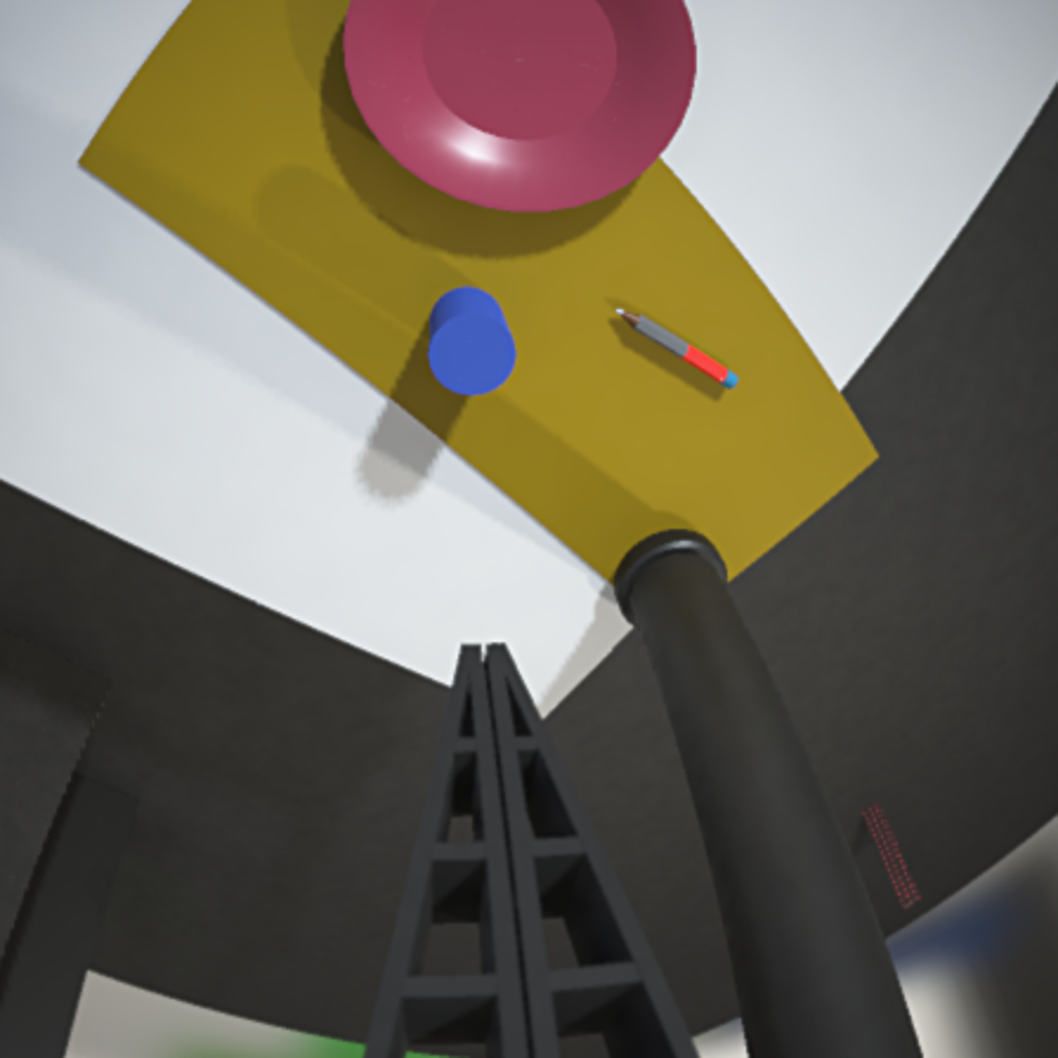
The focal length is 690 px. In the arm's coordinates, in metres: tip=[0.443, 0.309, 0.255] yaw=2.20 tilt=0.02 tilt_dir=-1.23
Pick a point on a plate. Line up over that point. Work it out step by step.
Plate: at (523, 93)
Going straight down, the gripper lands at: (446, 278)
Error right in the picture ≈ 0.043 m
Error up in the picture ≈ 0.115 m
Picture right, in the arm's axes = (cos(yaw), sin(yaw)) = (cos(2.20), sin(2.20)) = (-0.589, 0.808)
Picture up, in the arm's axes = (-sin(yaw), cos(yaw)) = (-0.808, -0.589)
Move = error right × picture right + error up × picture up = 0.043 × (-0.589, 0.808) + 0.115 × (-0.808, -0.589) = (-0.118, -0.033) m
Goal = tip + move = (0.443, 0.309) + (-0.118, -0.033) = (0.325, 0.276) m
Distance to move = √((-0.118)² + (-0.033)²) = 0.123 m
Lined up before moving (within 0.02 m)? 0.123 ≥ 0.02, so no
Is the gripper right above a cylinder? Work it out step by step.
Cylinder: at (471, 341)
Going straight down, the gripper lands at: (446, 278)
Error right in the picture ≈ 0.012 m
Error up in the picture ≈ -0.021 m
Picture right, in the arm's axes = (cos(yaw), sin(yaw)) = (cos(2.20), sin(2.20)) = (-0.589, 0.808)
Picture up, in the arm's axes = (-sin(yaw), cos(yaw)) = (-0.808, -0.589)
Move = error right × picture right + error up × picture up = 0.012 × (-0.589, 0.808) + (-0.021) × (-0.808, -0.589) = (0.010, 0.022) m
Goal = tip + move = (0.443, 0.309) + (0.010, 0.022) = (0.453, 0.331) m
Distance to move = √(0.010² + 0.022²) = 0.024 m
Lined up (within 0.02 m)? 0.024 ≥ 0.02, so no
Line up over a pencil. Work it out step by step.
Pencil: at (681, 348)
Going straight down, the gripper lands at: (446, 278)
Error right in the picture ≈ 0.150 m
Error up in the picture ≈ -0.036 m
Picture right, in the arm's axes = (cos(yaw), sin(yaw)) = (cos(2.20), sin(2.20)) = (-0.589, 0.808)
Picture up, in the arm's axes = (-sin(yaw), cos(yaw)) = (-0.808, -0.589)
Move = error right × picture right + error up × picture up = 0.150 × (-0.589, 0.808) + (-0.036) × (-0.808, -0.589) = (-0.059, 0.142) m
Goal = tip + move = (0.443, 0.309) + (-0.059, 0.142) = (0.384, 0.451) m
Distance to move = √((-0.059)² + 0.142²) = 0.154 m
Lined up before moving (within 0.02 m)? 0.154 ≥ 0.02, so no
